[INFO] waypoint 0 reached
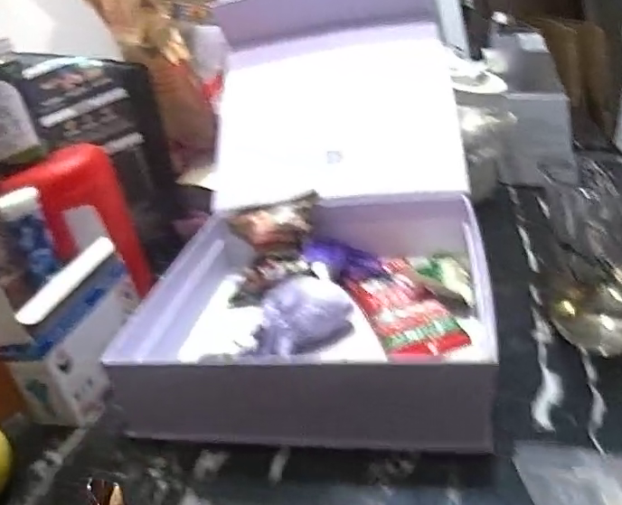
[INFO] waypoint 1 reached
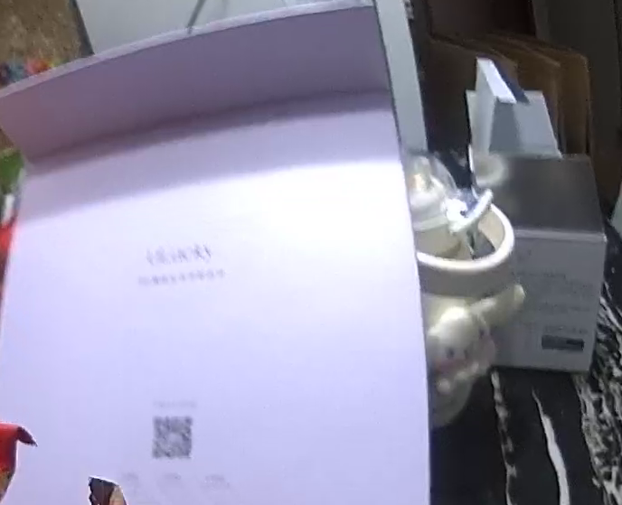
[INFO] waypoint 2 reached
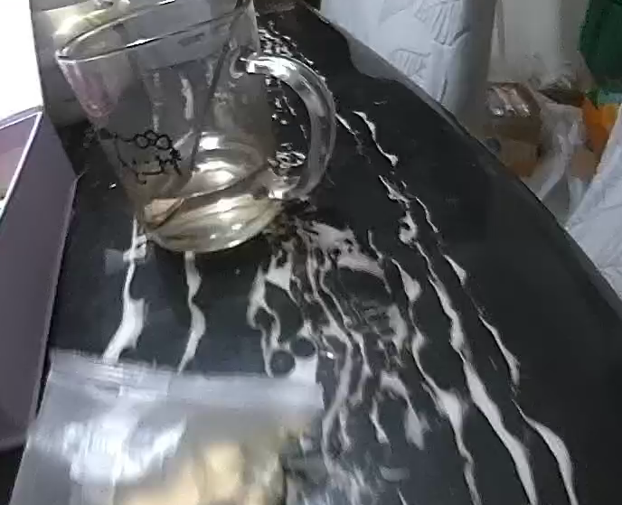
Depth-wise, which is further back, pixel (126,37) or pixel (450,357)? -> Pixel (126,37).
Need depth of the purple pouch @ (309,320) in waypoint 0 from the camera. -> 0.364 metres.
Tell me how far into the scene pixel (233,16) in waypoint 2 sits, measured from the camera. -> 0.207 metres.
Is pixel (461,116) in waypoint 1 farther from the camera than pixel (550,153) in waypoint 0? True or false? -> True.
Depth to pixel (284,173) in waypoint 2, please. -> 0.264 metres.
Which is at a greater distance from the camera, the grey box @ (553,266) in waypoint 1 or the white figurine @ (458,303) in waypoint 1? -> The grey box.
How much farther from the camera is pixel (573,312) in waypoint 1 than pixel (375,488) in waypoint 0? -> 0.086 metres.
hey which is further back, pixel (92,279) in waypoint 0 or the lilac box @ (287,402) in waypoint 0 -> Pixel (92,279) in waypoint 0.
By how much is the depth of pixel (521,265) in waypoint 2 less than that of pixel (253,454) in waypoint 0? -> 0.063 metres.
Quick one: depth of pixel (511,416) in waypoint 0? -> 0.296 metres.
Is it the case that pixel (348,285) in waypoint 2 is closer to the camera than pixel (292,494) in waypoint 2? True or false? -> False.
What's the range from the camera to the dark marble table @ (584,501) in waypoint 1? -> 0.268 metres.
